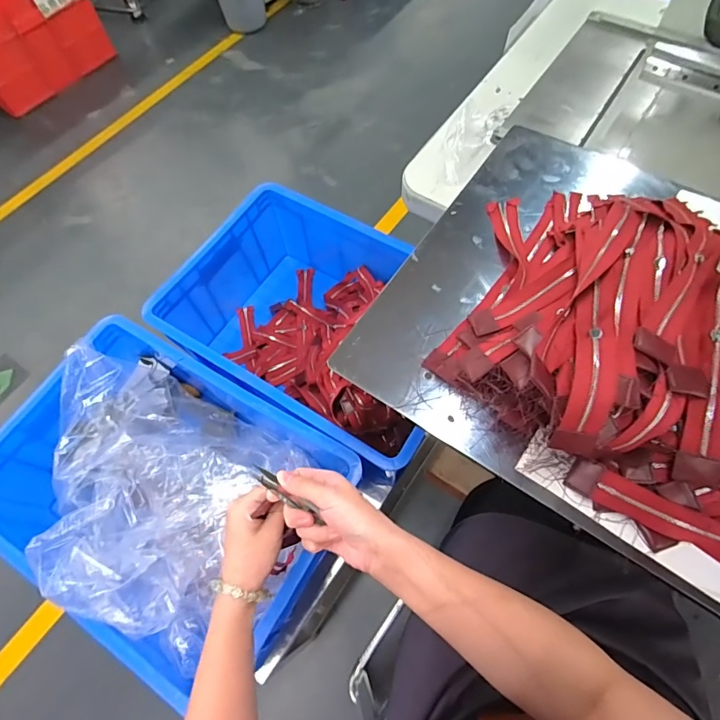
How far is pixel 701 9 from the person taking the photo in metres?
0.62

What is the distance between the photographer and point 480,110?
0.77 m

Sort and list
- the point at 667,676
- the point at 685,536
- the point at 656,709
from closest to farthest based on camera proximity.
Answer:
the point at 656,709 < the point at 685,536 < the point at 667,676

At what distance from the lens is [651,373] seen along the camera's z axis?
38.0cm

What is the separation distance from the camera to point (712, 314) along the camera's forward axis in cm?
39.1

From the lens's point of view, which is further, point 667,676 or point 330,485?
point 667,676

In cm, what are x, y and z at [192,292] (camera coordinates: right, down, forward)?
(-31.2, -12.6, 83.6)

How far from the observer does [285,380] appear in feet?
2.97

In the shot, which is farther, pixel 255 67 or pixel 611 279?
pixel 255 67

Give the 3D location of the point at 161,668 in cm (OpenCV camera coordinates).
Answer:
(-24.8, 38.4, 55.9)

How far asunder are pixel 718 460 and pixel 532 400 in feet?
0.51

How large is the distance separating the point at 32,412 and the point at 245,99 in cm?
191.7

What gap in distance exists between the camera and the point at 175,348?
0.74m

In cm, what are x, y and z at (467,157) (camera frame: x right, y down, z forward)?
(19.0, -35.8, 79.3)

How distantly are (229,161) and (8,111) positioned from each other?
1.02 m

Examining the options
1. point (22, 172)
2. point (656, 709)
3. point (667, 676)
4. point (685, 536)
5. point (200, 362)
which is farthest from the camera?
point (22, 172)

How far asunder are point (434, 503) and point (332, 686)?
521 millimetres

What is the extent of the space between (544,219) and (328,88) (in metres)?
1.96

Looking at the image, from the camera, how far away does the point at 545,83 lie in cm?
72.4

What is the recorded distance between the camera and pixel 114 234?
1798 mm

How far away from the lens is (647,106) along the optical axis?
2.051 ft

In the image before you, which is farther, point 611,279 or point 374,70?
point 374,70

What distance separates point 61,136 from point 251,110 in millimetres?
869
